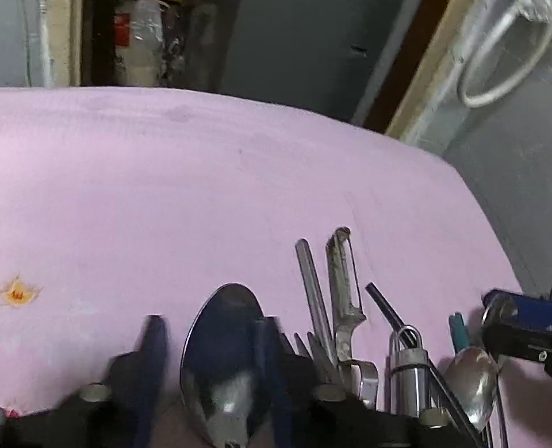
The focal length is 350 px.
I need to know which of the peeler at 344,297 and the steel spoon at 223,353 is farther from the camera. the peeler
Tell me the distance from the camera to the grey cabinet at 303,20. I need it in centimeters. ~83.6 cm
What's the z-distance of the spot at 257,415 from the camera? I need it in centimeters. ~10.2 cm
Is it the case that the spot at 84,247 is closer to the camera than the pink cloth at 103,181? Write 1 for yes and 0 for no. 1
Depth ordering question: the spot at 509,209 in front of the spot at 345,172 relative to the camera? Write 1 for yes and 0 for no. 0
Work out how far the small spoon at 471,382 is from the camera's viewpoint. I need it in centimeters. ~13.5 cm
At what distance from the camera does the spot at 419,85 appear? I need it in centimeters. ~68.4 cm
